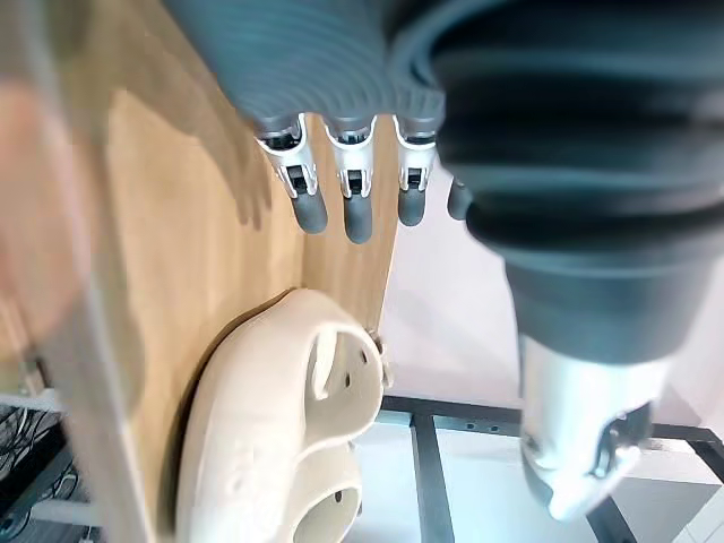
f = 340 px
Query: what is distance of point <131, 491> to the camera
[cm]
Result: Approximately 9.6 centimeters.
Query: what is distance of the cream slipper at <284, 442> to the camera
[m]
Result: Approximately 0.137 meters.
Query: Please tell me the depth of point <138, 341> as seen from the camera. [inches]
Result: Approximately 3.4 inches.
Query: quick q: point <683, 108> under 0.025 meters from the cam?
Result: No.
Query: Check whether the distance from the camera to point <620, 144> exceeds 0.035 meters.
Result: Yes.
